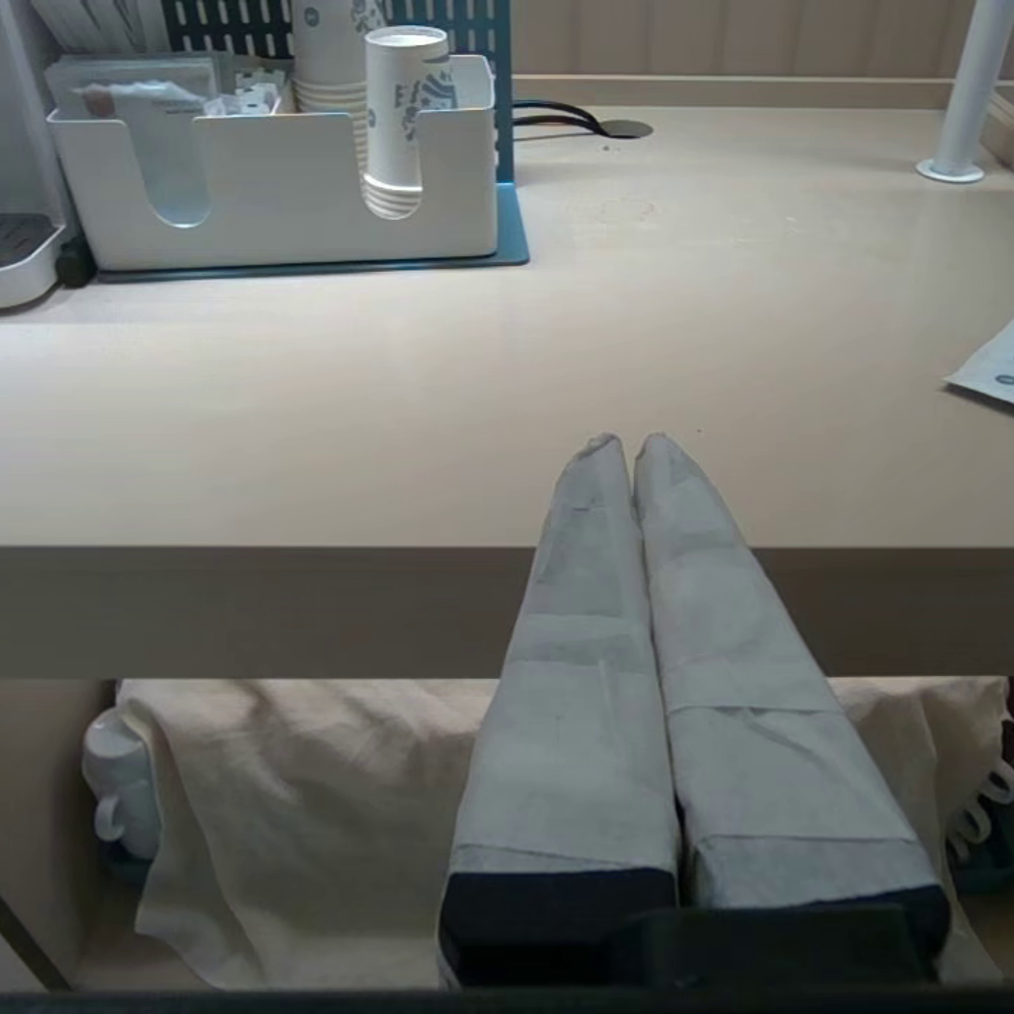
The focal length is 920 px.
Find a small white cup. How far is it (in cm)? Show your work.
Location: (410, 51)
Opposite edges: (368, 107), (454, 105)
Span in pixels = sqrt((454 - 368)**2 + (107 - 105)**2) = 86 px
Physical span ~ 5.5 cm
Depth = focal length * physical span / span in pixels = 920 * 5.5 / 86 = 58.8 cm
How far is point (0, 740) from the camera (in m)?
0.648
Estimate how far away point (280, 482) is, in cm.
45.6
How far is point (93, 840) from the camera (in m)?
0.770
